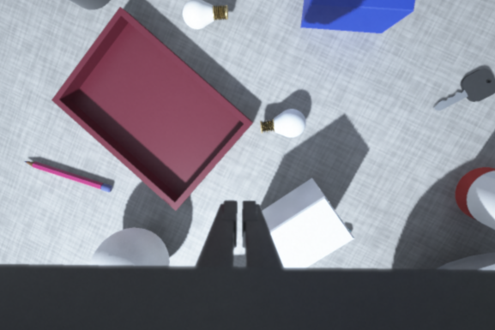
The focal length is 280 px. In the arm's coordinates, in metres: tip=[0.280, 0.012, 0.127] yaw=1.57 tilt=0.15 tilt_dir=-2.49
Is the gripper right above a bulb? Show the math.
Bulb: at (286, 123)
Going straight down, the gripper lands at: (253, 163)
Error right in the image ≈ 0.028 m
Error up in the image ≈ 0.038 m
Image right, in the arm's axes = (cos(yaw), sin(yaw)) = (cos(1.57), sin(1.57)) = (0.001, 1.000)
Image up, in the arm's axes = (-sin(yaw), cos(yaw)) = (-1.000, 0.001)
Move = error right × image right + error up × image up = 0.028 × (0.001, 1.000) + 0.038 × (-1.000, 0.001) = (-0.038, 0.028) m
Target = tip + move = (0.280, 0.012) + (-0.038, 0.028) = (0.242, 0.040) m
Length of the move = √((-0.038)² + 0.028²) = 0.047 m
Lined up (within 0.02 m)? 0.047 ≥ 0.02, so no
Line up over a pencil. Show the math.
Pencil: at (70, 176)
Going straight down, the gripper lands at: (253, 163)
Error right in the image ≈ -0.177 m
Error up in the image ≈ -0.015 m
Image right, in the arm's axes = (cos(yaw), sin(yaw)) = (cos(1.57), sin(1.57)) = (0.001, 1.000)
Image up, in the arm's axes = (-sin(yaw), cos(yaw)) = (-1.000, 0.001)
Move = error right × image right + error up × image up = -0.177 × (0.001, 1.000) + (-0.015) × (-1.000, 0.001) = (0.015, -0.177) m
Target = tip + move = (0.280, 0.012) + (0.015, -0.177) = (0.295, -0.165) m
Length of the move = √(0.015² + (-0.177)²) = 0.178 m
Lined up to begin with (within 0.02 m)? 0.178 ≥ 0.02, so no
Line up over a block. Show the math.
Block: at (305, 226)
Going straight down, the gripper lands at: (253, 163)
Error right in the image ≈ 0.042 m
Error up in the image ≈ -0.034 m
Image right, in the arm's axes = (cos(yaw), sin(yaw)) = (cos(1.57), sin(1.57)) = (0.001, 1.000)
Image up, in the arm's axes = (-sin(yaw), cos(yaw)) = (-1.000, 0.001)
Move = error right × image right + error up × image up = 0.042 × (0.001, 1.000) + (-0.034) × (-1.000, 0.001) = (0.034, 0.042) m
Target = tip + move = (0.280, 0.012) + (0.034, 0.042) = (0.314, 0.054) m
Length of the move = √(0.034² + 0.042²) = 0.054 m
Lined up to begin with (within 0.02 m)? 0.054 ≥ 0.02, so no
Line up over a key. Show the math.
Key: at (472, 88)
Going straight down, the gripper lands at: (253, 163)
Error right in the image ≈ 0.181 m
Error up in the image ≈ 0.068 m
Image right, in the arm's axes = (cos(yaw), sin(yaw)) = (cos(1.57), sin(1.57)) = (0.001, 1.000)
Image up, in the arm's axes = (-sin(yaw), cos(yaw)) = (-1.000, 0.001)
Move = error right × image right + error up × image up = 0.181 × (0.001, 1.000) + 0.068 × (-1.000, 0.001) = (-0.068, 0.181) m
Target = tip + move = (0.280, 0.012) + (-0.068, 0.181) = (0.212, 0.193) m
Length of the move = √((-0.068)² + 0.181²) = 0.193 m
Lined up to begin with (within 0.02 m)? 0.193 ≥ 0.02, so no
